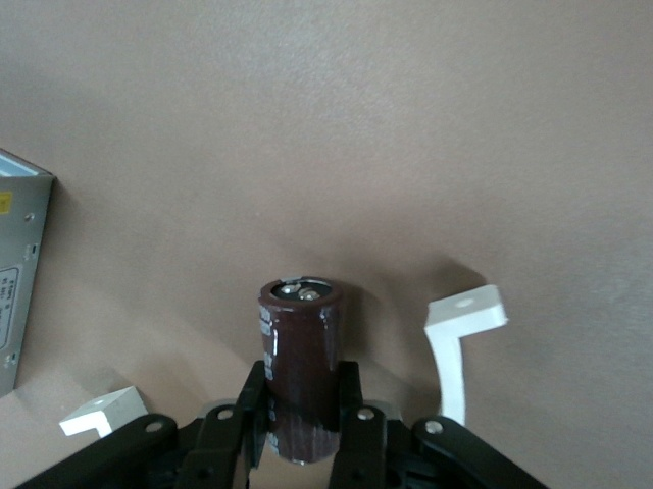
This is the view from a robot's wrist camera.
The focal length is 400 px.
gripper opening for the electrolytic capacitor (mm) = 25
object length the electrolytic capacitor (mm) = 65
